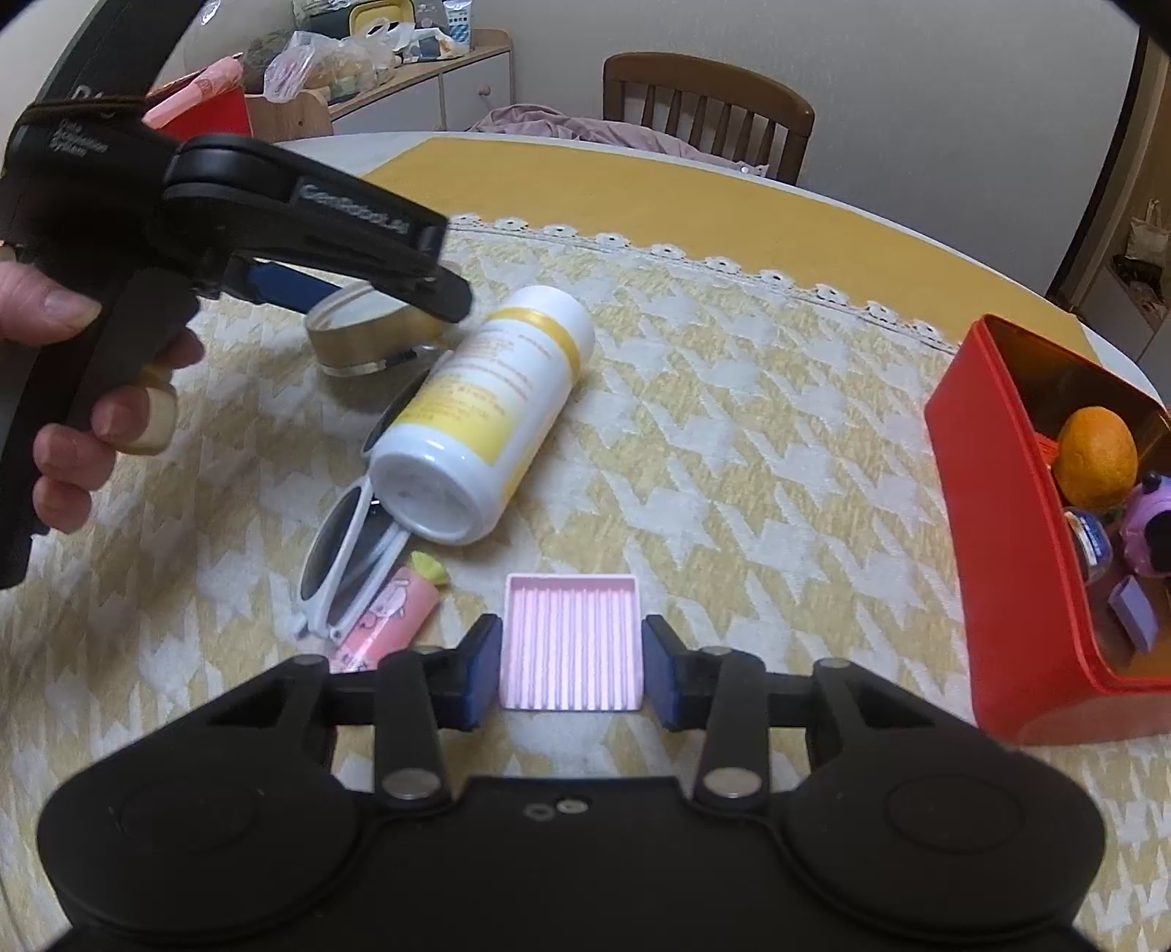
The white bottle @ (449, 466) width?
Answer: 4.2 cm
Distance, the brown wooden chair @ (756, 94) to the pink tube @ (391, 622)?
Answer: 98.4 cm
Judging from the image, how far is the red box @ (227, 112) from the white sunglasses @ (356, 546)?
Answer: 61.0 cm
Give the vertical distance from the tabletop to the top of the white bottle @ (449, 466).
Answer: 5.3 cm
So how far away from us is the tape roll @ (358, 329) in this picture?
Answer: 19.6 cm
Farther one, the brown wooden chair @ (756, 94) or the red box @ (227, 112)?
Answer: The brown wooden chair
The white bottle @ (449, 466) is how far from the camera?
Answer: 15.0 cm
